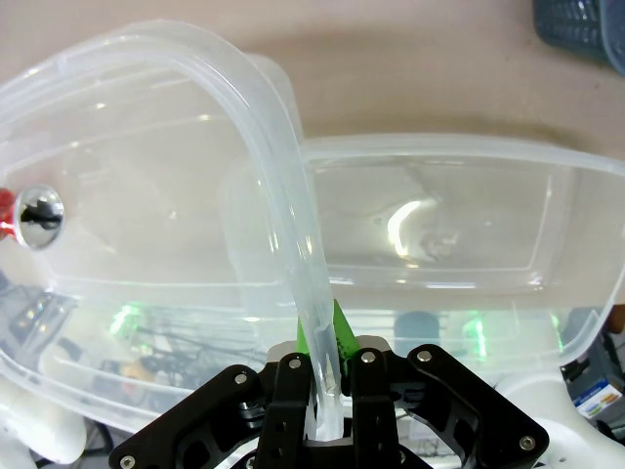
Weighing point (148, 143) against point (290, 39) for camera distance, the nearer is point (290, 39).
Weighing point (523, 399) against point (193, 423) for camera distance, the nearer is point (193, 423).
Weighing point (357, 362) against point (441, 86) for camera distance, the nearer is point (357, 362).
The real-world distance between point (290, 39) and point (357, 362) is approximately 0.258 meters.
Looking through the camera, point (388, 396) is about 0.091 meters away.
